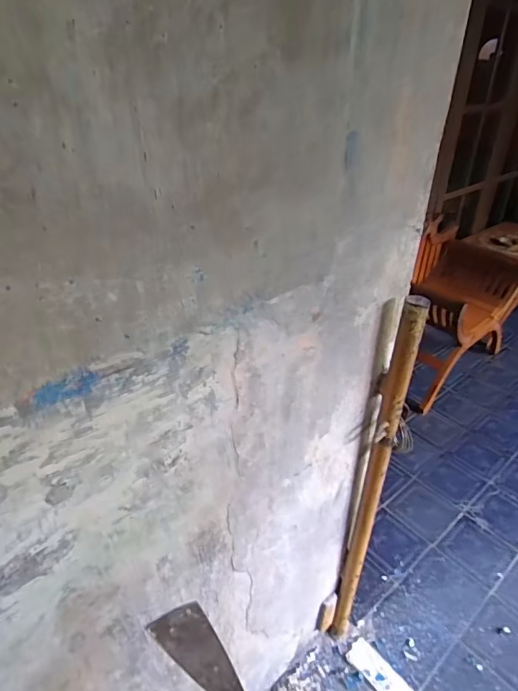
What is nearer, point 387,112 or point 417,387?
point 387,112

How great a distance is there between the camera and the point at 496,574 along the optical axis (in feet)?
4.600

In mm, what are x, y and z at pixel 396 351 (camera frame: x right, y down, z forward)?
(227, 10, 740)

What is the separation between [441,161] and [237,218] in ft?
6.319

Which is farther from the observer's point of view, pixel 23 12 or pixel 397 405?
pixel 397 405

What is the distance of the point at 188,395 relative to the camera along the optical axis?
0.500 meters

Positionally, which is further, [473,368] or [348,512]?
[473,368]

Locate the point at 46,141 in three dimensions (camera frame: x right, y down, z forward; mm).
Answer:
(-144, -138, 303)

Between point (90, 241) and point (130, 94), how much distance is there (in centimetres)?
11.1

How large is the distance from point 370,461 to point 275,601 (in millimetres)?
360

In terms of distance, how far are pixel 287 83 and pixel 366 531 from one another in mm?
930

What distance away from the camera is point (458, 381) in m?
2.130

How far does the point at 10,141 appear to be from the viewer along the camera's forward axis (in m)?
0.290

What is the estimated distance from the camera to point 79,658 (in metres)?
0.580

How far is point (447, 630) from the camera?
50.28 inches

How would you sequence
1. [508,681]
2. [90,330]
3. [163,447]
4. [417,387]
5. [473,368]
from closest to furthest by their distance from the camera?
1. [90,330]
2. [163,447]
3. [508,681]
4. [417,387]
5. [473,368]

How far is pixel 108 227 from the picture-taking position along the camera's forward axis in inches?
14.03

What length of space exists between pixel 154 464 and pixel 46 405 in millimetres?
168

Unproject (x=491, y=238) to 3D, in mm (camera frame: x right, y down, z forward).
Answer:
(1293, -595, 2499)

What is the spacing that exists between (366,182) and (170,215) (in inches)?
10.47

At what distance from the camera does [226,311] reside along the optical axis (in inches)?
18.81

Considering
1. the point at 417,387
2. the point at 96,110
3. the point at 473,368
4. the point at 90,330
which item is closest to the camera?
the point at 96,110

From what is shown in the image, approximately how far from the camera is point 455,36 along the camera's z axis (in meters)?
0.543
